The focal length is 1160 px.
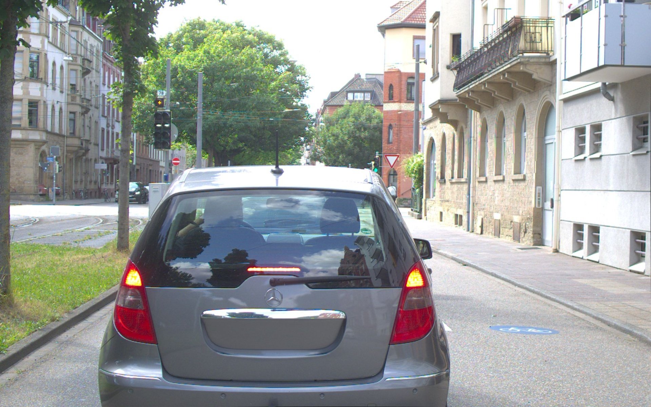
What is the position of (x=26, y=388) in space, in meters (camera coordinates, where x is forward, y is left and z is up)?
(8.42, 2.15, -1.36)

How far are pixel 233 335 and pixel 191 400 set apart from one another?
355 millimetres

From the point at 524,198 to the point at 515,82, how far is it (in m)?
3.24

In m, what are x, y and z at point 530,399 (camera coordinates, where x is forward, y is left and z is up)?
(8.37, -1.49, -1.43)

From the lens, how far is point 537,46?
1084 inches

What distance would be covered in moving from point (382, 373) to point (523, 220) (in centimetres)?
2719

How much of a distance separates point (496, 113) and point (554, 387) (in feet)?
93.9

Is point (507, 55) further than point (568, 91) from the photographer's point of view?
Yes

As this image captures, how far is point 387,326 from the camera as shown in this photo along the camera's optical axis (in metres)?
5.51

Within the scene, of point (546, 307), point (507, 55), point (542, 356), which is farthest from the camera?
point (507, 55)

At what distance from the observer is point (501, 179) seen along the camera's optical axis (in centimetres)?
3575

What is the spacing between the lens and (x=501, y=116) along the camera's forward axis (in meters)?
36.0

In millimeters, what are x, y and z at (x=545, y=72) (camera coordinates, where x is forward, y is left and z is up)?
(27582, -5261, 2992)

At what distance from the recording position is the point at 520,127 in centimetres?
3293

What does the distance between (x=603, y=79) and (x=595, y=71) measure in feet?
3.77

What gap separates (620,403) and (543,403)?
642mm

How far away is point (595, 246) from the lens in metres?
24.1

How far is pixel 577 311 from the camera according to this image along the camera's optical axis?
1488cm

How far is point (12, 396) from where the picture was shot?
8244 millimetres

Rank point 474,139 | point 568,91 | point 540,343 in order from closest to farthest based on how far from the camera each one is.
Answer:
point 540,343, point 568,91, point 474,139

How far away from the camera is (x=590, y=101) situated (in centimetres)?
2496

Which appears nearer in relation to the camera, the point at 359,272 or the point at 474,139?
the point at 359,272

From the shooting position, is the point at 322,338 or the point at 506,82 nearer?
the point at 322,338
